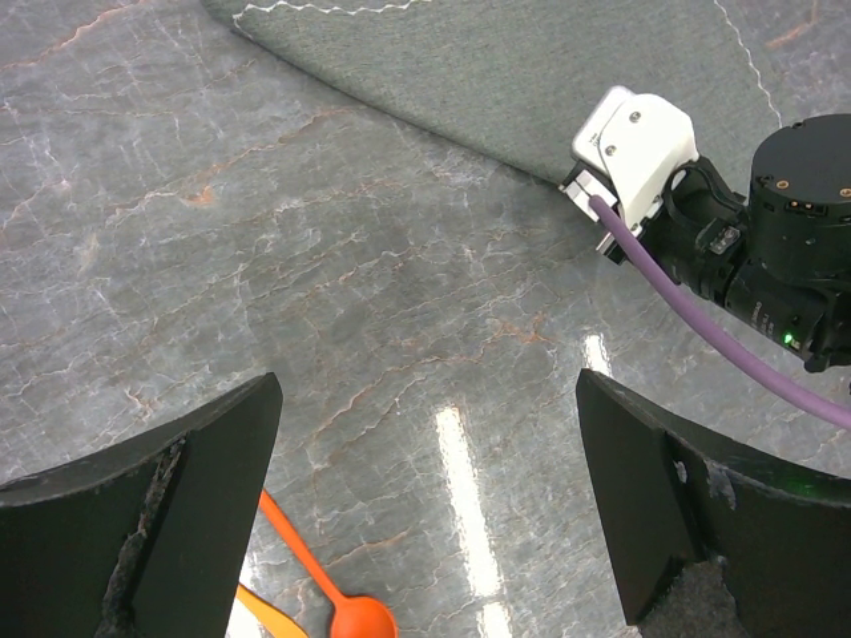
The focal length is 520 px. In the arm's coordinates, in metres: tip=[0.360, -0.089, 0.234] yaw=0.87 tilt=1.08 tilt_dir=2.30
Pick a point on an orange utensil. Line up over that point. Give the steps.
Orange utensil: at (263, 612)
Going straight down, the gripper lands at: (348, 404)
Error right in the picture ≈ -0.050 m
Error up in the picture ≈ -0.131 m
Picture right, in the arm's axes = (cos(yaw), sin(yaw)) = (cos(0.87), sin(0.87)) = (0.645, 0.764)
Picture up, in the arm's axes = (-sin(yaw), cos(yaw)) = (-0.764, 0.645)
Move = error right × picture right + error up × picture up = -0.050 × (0.645, 0.764) + (-0.131) × (-0.764, 0.645) = (0.068, -0.123) m
New position = tip + move = (0.360, -0.089) + (0.068, -0.123) = (0.428, -0.212) m
Distance to move = √(0.068² + (-0.123)²) = 0.141 m
Lined up to begin with (within 0.02 m)? 0.141 ≥ 0.02, so no
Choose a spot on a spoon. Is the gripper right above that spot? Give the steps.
Spoon: at (362, 617)
Going straight down, the gripper lands at: (348, 404)
Error right in the picture ≈ 0.012 m
Error up in the picture ≈ -0.139 m
Picture right, in the arm's axes = (cos(yaw), sin(yaw)) = (cos(0.87), sin(0.87)) = (0.645, 0.764)
Picture up, in the arm's axes = (-sin(yaw), cos(yaw)) = (-0.764, 0.645)
Move = error right × picture right + error up × picture up = 0.012 × (0.645, 0.764) + (-0.139) × (-0.764, 0.645) = (0.114, -0.080) m
New position = tip + move = (0.360, -0.089) + (0.114, -0.080) = (0.474, -0.169) m
Distance to move = √(0.114² + (-0.080)²) = 0.139 m
Lined up (within 0.02 m)? 0.139 ≥ 0.02, so no
